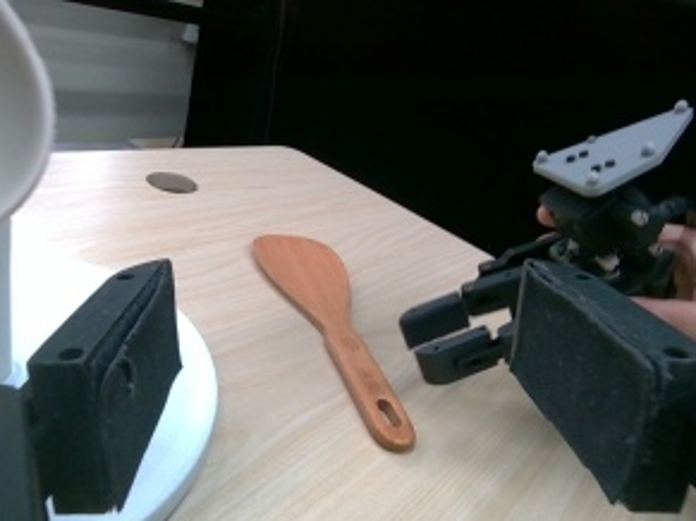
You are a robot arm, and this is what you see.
[request] At what distance from the camera does the spatula located at x=331, y=309 appear, in metres? A rough figure will do. Reply in plain English.
[reply] Seen from the camera, the spatula located at x=331, y=309 lies at a depth of 0.4 m.
[request] I'd like the distance from the camera to the point at x=252, y=32. (Unit: metres) A rough figure will do. Reply in plain English.
[reply] The distance between the lens and the point at x=252, y=32 is 1.3 m.
[request] Camera-to-point at x=656, y=285 range, in metres? A rough figure will do. Reply in plain English.
[reply] The depth of the point at x=656, y=285 is 0.3 m.
[request] What's the distance from my viewpoint to the point at x=364, y=5, in metres? A rough figure will do. Reply in plain English.
[reply] From where the picture was taken, the point at x=364, y=5 is about 1.3 m away.
[request] How far from the point at x=204, y=22 is the point at x=656, y=285, in metres? A rough figure will do. Reply in plain English.
[reply] The distance separating the point at x=656, y=285 and the point at x=204, y=22 is roughly 1.2 m.
[request] Determine the distance from the point at x=656, y=211 to the spatula located at x=331, y=309. (Unit: metres) A rough figure will do. Reply in plain English.
[reply] Measured point to point, the point at x=656, y=211 and the spatula located at x=331, y=309 are 0.2 m apart.
[request] depth from camera for the point at x=123, y=111
(Unit: metres) A rough figure will do. Reply in plain English.
[reply] Looking through the camera, the point at x=123, y=111 is about 1.6 m away.
